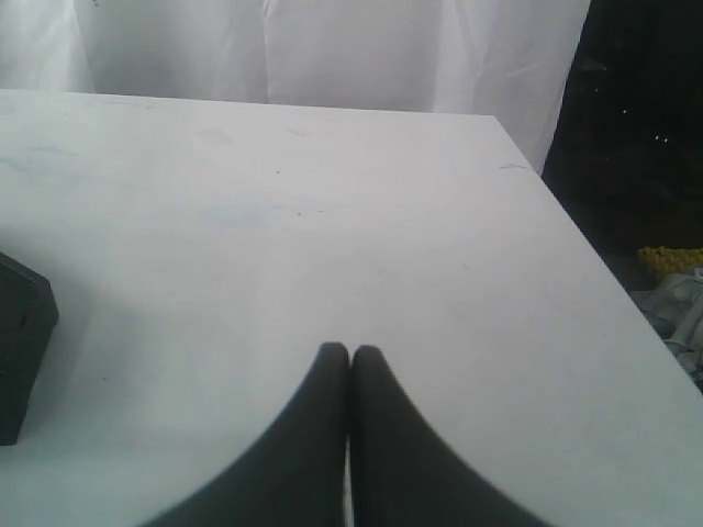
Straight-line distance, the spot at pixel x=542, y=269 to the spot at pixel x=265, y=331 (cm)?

21.6

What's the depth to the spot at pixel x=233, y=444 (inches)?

11.2

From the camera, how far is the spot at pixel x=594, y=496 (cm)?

26.6

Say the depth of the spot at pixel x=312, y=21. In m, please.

0.673

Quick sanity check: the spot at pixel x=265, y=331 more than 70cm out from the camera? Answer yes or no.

No

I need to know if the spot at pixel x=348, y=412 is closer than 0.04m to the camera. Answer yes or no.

No

